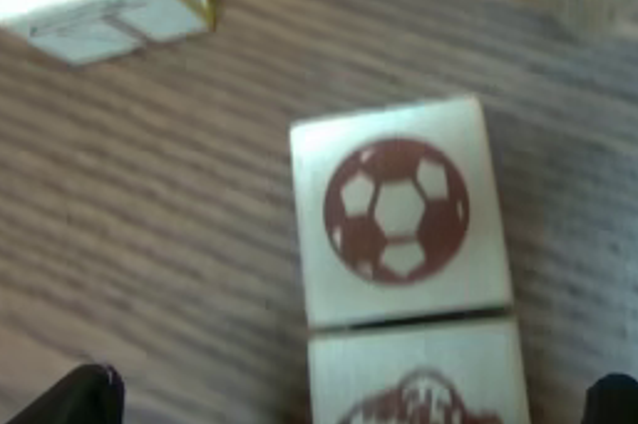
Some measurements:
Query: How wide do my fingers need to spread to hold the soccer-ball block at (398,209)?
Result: Maybe 2.1 cm.
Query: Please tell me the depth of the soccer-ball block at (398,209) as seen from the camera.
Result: Somewhere near 11.7 cm.
